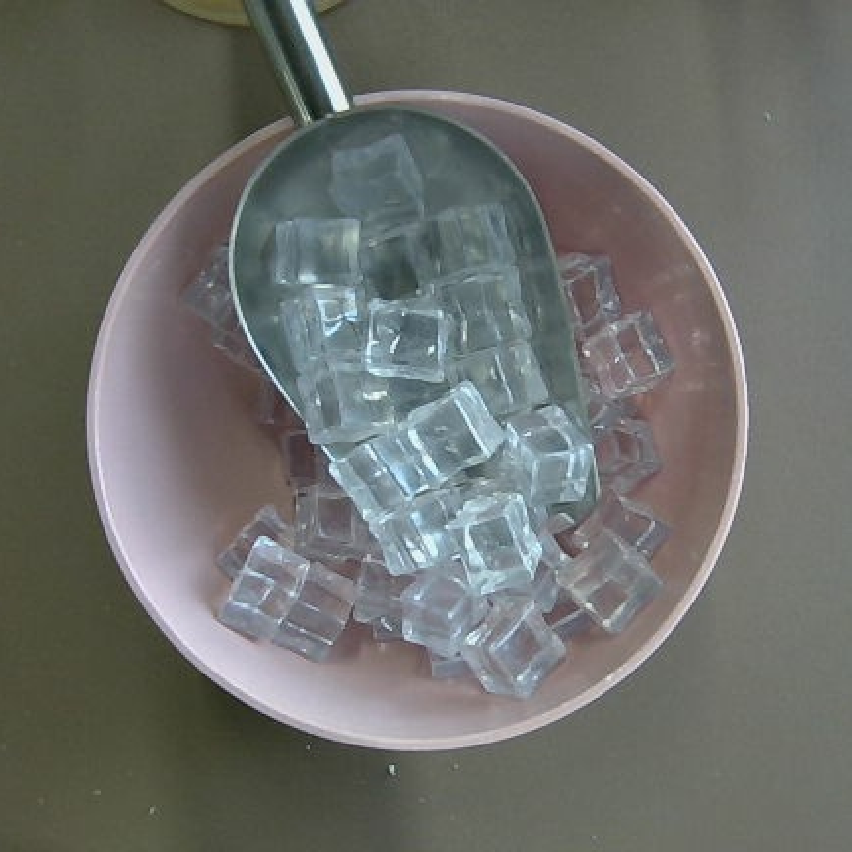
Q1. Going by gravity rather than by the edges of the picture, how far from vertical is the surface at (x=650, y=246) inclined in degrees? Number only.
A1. 12

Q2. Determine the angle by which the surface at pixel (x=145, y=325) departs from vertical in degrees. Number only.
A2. 14

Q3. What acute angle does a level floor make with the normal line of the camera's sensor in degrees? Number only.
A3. 83

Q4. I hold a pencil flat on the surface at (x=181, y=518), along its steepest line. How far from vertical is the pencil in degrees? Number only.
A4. 16

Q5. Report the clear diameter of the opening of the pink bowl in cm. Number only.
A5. 19.0

